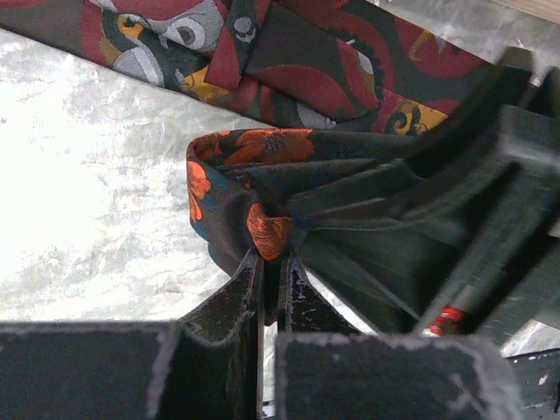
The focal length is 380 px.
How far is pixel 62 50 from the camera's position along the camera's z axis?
0.490 feet

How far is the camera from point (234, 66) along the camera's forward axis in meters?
0.155

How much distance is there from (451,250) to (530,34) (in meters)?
0.166

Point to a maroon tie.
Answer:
(334, 87)

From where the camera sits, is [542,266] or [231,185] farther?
[231,185]

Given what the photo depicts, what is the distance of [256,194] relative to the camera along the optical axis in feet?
0.468

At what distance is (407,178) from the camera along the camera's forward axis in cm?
14.1

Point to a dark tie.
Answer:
(273,175)

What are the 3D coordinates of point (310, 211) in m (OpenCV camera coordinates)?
(0.012, 0.001, 0.149)

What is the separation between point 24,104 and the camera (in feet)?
0.514

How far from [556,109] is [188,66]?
133 mm

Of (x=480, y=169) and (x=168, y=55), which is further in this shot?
(x=168, y=55)

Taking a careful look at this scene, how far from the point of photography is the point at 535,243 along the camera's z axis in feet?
0.323

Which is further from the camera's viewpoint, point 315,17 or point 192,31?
point 315,17

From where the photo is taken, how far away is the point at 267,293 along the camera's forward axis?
9.7 cm

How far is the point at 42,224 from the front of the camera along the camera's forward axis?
0.176m

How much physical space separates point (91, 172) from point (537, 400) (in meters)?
0.442

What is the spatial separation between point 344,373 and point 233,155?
149 millimetres

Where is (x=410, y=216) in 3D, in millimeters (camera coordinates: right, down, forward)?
(40, 2, 115)
